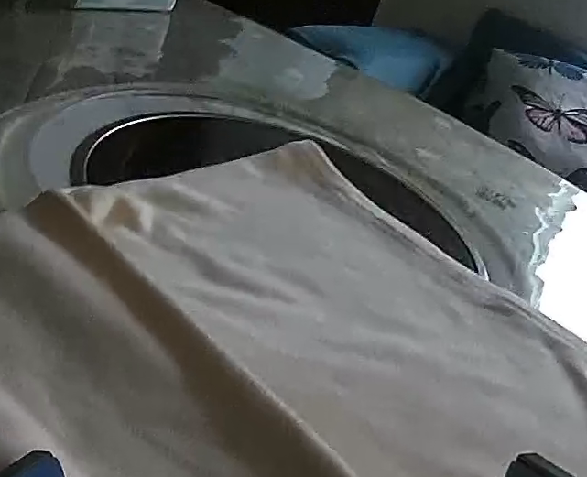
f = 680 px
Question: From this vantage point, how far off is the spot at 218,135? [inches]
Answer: 17.1 inches from the camera.

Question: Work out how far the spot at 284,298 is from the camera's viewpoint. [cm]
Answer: Somewhere near 29.0 centimetres.

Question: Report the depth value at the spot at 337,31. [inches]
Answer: About 59.1 inches from the camera.

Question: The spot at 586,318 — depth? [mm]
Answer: 380 millimetres from the camera.

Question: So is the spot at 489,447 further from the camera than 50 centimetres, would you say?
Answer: No

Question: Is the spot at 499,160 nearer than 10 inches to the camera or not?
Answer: No

